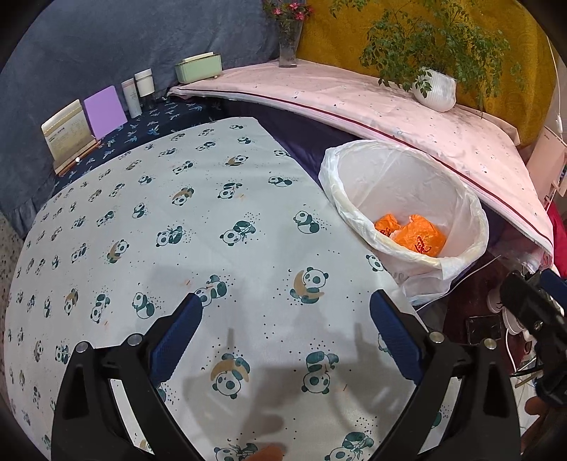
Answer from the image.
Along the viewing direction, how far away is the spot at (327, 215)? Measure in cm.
Roughly 23.5 centimeters.
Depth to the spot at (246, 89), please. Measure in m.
0.509 meters from the camera.
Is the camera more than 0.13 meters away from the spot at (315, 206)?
Yes.
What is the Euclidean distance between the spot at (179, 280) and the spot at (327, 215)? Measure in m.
Estimated: 0.168 meters.
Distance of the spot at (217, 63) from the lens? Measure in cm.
Depth: 70.7 centimeters.
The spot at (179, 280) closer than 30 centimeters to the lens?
Yes.
